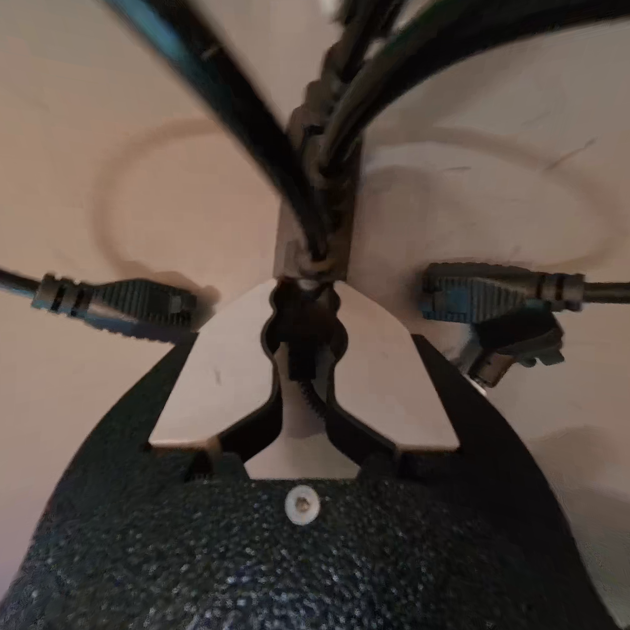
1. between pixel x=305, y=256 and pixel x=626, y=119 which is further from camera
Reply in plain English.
When pixel x=305, y=256 and pixel x=626, y=119 are compared by camera distance, the farther is pixel x=626, y=119.
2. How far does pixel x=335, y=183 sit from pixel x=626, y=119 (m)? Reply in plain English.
A straight line from pixel x=626, y=119 to pixel x=335, y=183 would be 0.197 metres long.
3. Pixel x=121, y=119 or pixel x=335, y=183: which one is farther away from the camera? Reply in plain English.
Between pixel x=121, y=119 and pixel x=335, y=183, the more distant from the lens is pixel x=121, y=119.
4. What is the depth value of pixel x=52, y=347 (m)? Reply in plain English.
Looking through the camera, pixel x=52, y=347 is about 0.169 metres away.
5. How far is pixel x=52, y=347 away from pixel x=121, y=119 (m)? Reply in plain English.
The Euclidean distance from pixel x=52, y=347 to pixel x=121, y=119 measures 0.141 metres.
